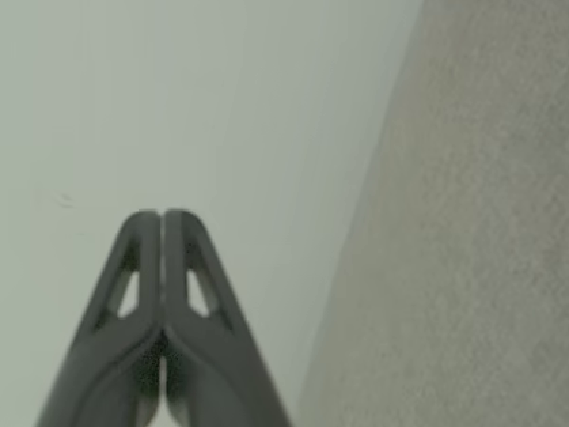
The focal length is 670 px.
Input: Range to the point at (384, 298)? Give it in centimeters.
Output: 40.4 cm
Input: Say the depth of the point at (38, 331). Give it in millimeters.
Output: 786 mm
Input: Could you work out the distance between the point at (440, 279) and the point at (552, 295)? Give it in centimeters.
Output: 8.8 cm
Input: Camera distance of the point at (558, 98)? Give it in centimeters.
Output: 25.1 cm
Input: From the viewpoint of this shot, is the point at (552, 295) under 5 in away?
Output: No
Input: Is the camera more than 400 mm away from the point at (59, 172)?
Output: Yes
